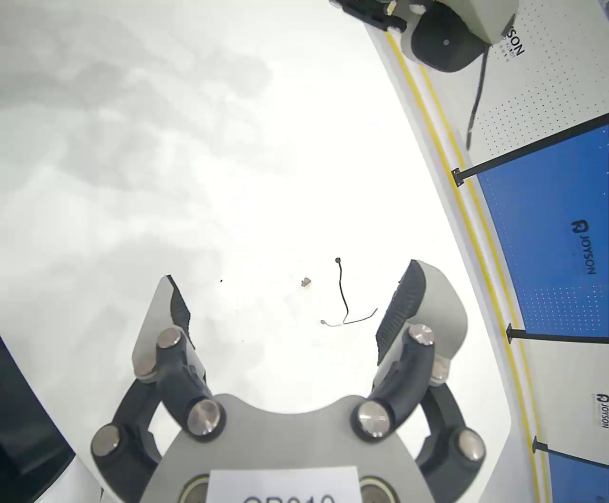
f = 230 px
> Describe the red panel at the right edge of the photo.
There is no red panel there; the coloured panel at the right edge is blue with JOYSON lettering.
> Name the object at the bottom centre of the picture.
It is a two-fingered robot gripper.
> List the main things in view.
Gripper, white surface, thin dark wire-like piece, small brownish bit, blue and white panels, yellow lines, part of another machine
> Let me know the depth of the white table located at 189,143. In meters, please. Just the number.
0.220
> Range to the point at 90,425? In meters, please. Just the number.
0.147
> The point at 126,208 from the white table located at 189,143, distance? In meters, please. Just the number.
0.088
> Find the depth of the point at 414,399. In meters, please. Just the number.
0.063
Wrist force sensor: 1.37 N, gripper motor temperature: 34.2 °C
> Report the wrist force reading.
1.37 N
